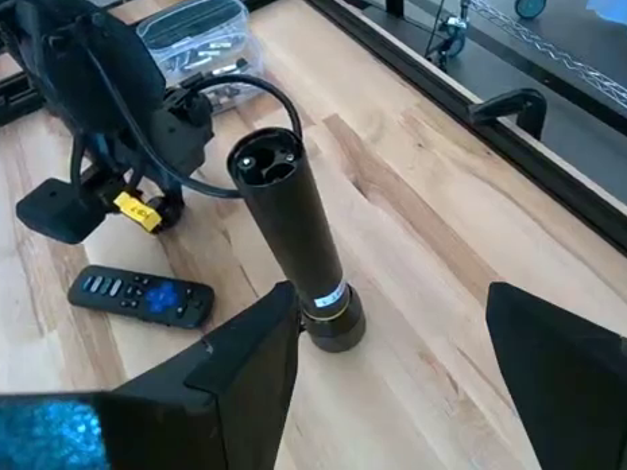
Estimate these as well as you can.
From where this photo was taken, how far away is the cylinder at (269, 162)?
1: 8.2 inches 2: 4.5 inches 3: 14.9 inches 4: 2.5 inches
Answer:
1
Jaw opening for the remote at (158, 299)?
1: 1.6 inches 2: 0.9 inches
Answer:
1
Give me the depth of the remote at (158, 299).
1: 31.7 inches 2: 15.0 inches 3: 7.1 inches
Answer:
2
distance from the cylinder at (269, 162) to the remote at (158, 299)?
1: 34.2 inches 2: 17.9 inches 3: 9.3 inches 4: 4.9 inches
Answer:
3
